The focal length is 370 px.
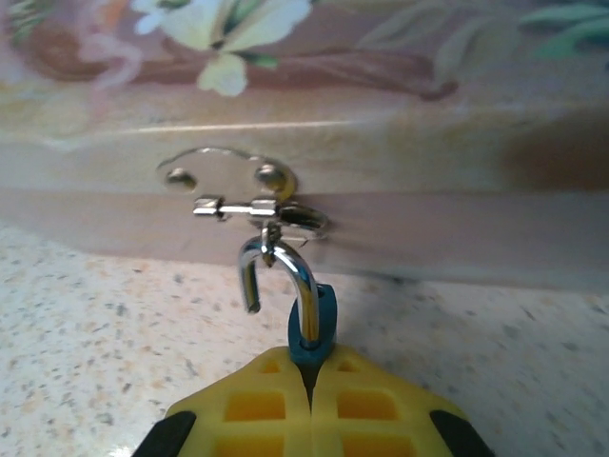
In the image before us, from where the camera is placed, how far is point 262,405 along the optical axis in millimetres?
73

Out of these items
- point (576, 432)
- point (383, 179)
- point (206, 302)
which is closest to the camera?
point (383, 179)

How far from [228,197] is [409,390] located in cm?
5.0

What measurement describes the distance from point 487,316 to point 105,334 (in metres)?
0.137

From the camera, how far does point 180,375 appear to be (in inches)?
5.08

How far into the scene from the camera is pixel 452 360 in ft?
0.356

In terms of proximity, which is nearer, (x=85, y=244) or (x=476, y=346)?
(x=476, y=346)

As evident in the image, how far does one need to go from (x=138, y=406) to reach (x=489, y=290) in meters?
0.123

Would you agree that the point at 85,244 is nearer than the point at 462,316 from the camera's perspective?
No

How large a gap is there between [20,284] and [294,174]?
16.7 centimetres

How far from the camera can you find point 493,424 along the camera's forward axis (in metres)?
0.100

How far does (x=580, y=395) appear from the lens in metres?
0.098

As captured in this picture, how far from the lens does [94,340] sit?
0.470 feet

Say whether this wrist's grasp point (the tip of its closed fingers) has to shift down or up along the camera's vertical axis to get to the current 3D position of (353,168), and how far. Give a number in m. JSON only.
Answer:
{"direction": "up", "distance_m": 0.044}

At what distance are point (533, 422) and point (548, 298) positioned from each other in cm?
3.4

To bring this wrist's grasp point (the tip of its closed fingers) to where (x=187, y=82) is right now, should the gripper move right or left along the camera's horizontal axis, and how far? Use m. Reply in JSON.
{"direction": "left", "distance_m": 0.019}

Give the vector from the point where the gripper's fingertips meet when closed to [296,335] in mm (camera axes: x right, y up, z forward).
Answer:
(-4, 10, -4)

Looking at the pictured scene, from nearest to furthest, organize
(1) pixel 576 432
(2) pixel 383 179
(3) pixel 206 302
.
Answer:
(2) pixel 383 179, (1) pixel 576 432, (3) pixel 206 302

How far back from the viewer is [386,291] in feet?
0.396

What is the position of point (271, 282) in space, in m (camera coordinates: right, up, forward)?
(-0.012, -0.018, 0.132)

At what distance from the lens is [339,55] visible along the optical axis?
50 millimetres

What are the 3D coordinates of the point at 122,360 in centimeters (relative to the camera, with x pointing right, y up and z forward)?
(-6.8, -4.7, 13.7)

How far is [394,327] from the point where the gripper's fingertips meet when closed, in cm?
3.5

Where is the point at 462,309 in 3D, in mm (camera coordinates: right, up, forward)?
(48, -24, 113)

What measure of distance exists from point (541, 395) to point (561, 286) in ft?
0.099

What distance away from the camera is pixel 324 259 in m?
0.111
